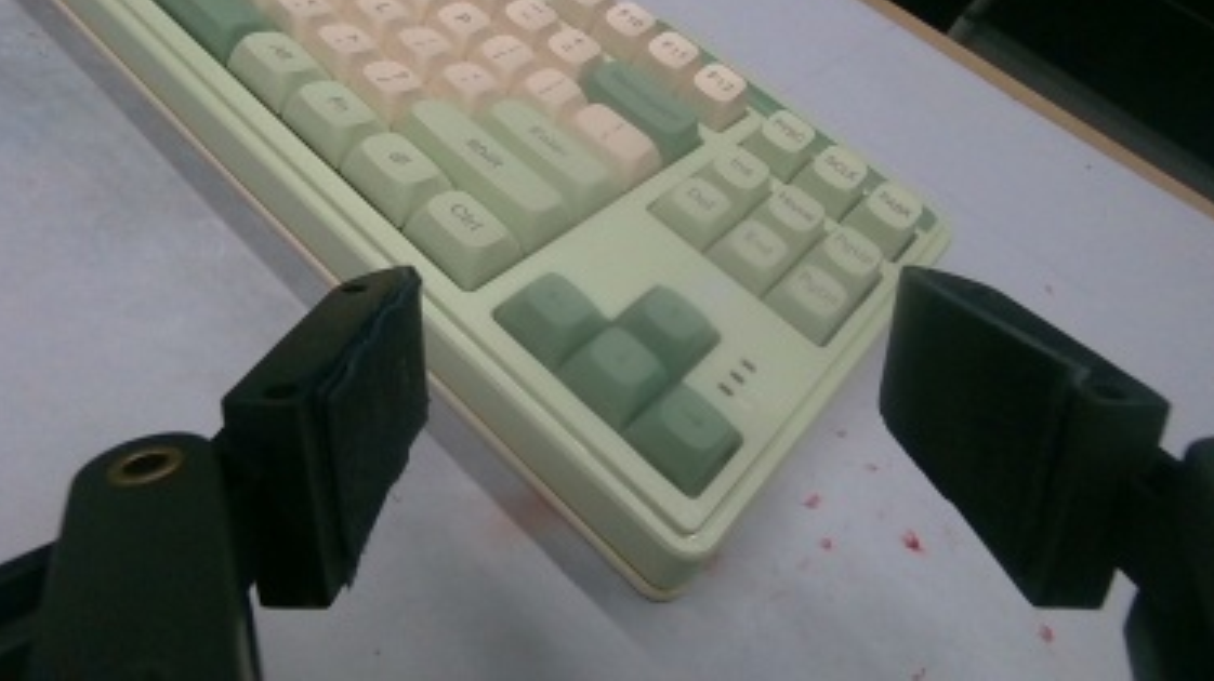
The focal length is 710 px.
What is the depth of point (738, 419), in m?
0.153
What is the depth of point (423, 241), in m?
0.160
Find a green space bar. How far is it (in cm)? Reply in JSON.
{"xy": [206, 4], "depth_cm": 18.4}
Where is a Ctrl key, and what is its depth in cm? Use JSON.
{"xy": [456, 231], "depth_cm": 15.8}
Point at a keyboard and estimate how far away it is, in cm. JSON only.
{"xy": [482, 128], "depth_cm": 18.9}
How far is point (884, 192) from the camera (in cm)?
20.5
